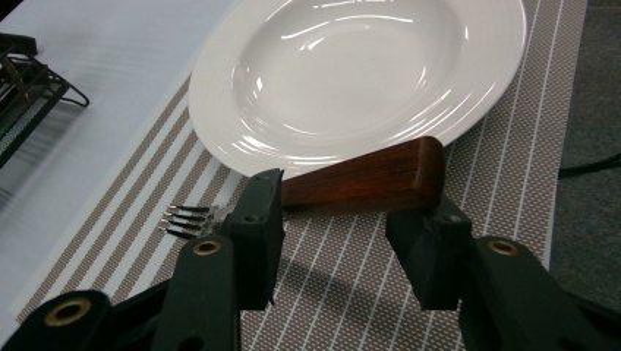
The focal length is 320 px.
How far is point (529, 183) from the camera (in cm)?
16.3
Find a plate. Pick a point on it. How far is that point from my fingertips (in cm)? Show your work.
Where the fingertips would meet: pixel (334, 199), depth ≈ 11.2 cm
Plate: pixel (328, 79), depth ≈ 22.6 cm
Ahead = object depth - fingertip depth = 22.6 - 11.2 = 11.4 cm
Right of the fingertips ≈ 0.5 cm
Down from the fingertips ≈ -7.7 cm
Straight-line distance = √(ahead² + right² + down²) = √(11.4² + 0.5² + (-7.7)²) = 13.8 cm
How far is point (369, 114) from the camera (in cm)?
20.1
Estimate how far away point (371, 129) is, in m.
0.191
